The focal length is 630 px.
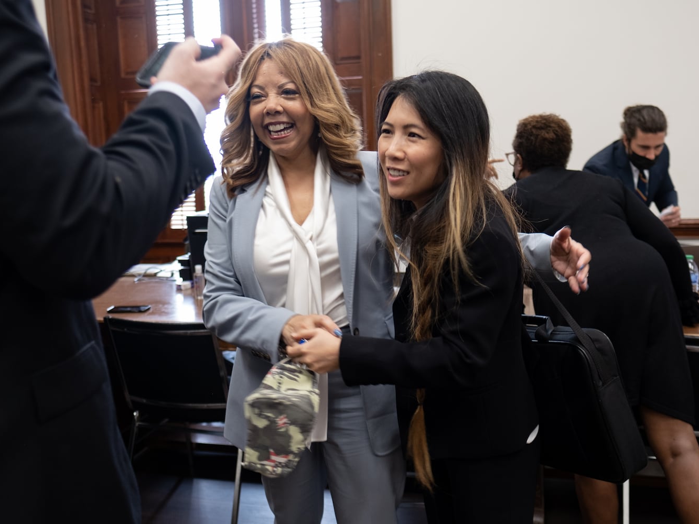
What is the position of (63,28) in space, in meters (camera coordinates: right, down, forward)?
(-2.58, -2.11, 5.66)

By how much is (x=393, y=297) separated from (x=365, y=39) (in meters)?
4.03

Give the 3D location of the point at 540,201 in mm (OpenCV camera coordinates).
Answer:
(716, -227, 2363)

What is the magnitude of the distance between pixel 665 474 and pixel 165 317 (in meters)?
2.14

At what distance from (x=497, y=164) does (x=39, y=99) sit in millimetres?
4588

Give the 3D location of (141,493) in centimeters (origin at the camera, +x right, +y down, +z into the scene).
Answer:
(-102, 113, 307)

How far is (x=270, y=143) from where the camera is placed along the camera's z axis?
172 cm

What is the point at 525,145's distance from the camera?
254 cm

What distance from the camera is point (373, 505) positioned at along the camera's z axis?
1.62 m

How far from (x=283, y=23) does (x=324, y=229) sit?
171 inches

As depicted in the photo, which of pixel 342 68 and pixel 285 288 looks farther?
pixel 342 68

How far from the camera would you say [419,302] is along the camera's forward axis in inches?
55.7

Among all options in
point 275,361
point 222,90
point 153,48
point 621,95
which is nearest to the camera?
point 222,90

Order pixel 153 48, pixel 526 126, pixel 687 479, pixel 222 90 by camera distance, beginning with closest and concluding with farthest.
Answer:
pixel 222 90 → pixel 687 479 → pixel 526 126 → pixel 153 48

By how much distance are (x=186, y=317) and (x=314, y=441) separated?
4.77 feet

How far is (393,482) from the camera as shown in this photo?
5.51 ft

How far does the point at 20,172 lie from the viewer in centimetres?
62

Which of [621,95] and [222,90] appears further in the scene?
[621,95]

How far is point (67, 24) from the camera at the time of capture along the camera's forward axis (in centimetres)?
565

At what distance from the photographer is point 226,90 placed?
96cm

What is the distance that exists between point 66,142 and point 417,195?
3.23ft

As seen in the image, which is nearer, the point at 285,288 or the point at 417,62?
the point at 285,288

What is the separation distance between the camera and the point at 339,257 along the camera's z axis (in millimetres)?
1623
